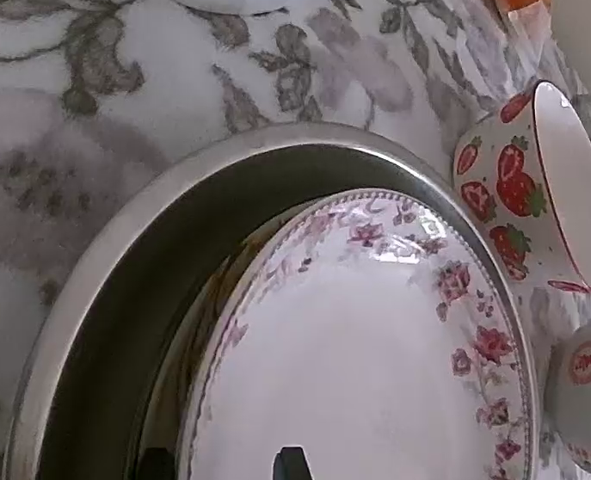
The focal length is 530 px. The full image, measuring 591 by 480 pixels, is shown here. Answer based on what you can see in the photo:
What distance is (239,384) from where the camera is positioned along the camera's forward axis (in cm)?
14.5

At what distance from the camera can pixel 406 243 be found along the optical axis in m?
0.187

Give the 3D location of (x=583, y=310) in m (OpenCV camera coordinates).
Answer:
(0.234, 0.046, 0.379)

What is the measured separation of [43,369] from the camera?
9.6cm

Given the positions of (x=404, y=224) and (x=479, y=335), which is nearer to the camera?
(x=404, y=224)

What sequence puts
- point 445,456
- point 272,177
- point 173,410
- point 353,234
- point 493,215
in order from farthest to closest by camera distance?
point 493,215
point 445,456
point 353,234
point 272,177
point 173,410

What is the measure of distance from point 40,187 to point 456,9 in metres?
0.312

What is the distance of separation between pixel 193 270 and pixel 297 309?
4.7 cm

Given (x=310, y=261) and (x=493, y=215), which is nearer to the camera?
(x=310, y=261)

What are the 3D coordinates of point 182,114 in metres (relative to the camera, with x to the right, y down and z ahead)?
(-0.036, -0.043, 0.171)

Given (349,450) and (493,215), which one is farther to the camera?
(493,215)

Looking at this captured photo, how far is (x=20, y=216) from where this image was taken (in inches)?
5.15

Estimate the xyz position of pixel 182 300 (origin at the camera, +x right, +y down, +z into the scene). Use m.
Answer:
(-0.026, 0.014, 0.122)

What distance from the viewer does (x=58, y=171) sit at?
0.141m

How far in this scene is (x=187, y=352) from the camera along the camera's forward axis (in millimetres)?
112

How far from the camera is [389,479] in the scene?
0.592ft

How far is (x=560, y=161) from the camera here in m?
0.294

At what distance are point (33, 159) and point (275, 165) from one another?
2.72 inches

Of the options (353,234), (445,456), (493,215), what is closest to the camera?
(353,234)

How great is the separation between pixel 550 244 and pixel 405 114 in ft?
0.309

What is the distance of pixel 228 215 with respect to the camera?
13.6 cm

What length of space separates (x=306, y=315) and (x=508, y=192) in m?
0.128

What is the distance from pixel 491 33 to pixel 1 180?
36.5 centimetres
